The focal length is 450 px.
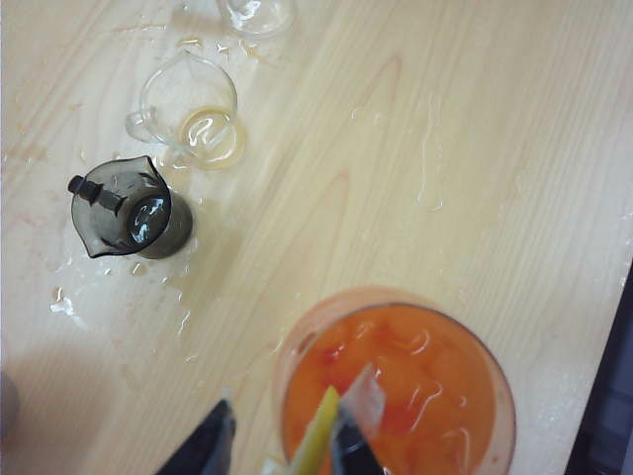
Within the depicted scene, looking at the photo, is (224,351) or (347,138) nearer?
(224,351)

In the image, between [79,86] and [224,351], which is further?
[79,86]

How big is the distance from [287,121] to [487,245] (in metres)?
0.177

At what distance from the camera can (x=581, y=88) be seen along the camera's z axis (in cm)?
35.1

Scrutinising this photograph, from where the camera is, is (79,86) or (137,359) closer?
(137,359)

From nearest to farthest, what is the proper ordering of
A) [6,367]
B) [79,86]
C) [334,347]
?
[334,347], [6,367], [79,86]

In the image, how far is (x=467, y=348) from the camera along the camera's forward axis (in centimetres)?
15.3

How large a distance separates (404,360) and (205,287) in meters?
0.211

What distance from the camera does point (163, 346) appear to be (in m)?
0.320

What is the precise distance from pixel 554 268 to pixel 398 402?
236 millimetres

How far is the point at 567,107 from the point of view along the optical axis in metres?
0.348

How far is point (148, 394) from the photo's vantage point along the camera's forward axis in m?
0.315

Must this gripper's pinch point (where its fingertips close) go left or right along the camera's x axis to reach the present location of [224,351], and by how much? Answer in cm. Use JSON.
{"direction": "left", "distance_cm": 6.3}

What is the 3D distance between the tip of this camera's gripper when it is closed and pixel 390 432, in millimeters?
62

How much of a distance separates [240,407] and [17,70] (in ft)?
1.016

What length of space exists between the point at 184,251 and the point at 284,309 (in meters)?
0.085

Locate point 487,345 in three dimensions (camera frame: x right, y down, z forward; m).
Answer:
(0.116, 0.077, 0.322)

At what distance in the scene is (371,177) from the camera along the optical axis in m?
0.339

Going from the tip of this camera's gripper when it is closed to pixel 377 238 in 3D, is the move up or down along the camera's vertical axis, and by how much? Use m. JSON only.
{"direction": "up", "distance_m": 0.038}

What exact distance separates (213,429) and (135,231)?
28.1 cm

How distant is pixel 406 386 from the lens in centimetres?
14.6

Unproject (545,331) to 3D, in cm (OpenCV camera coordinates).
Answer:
(15.8, 6.6, 32.3)

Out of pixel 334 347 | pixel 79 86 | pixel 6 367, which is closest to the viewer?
pixel 334 347

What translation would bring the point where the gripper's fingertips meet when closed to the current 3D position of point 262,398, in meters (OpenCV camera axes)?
(-0.034, 0.074, 0.221)

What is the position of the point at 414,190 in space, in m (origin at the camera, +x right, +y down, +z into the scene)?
(0.068, -0.036, 0.338)

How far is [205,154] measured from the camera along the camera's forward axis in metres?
0.340

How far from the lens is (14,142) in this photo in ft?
1.121
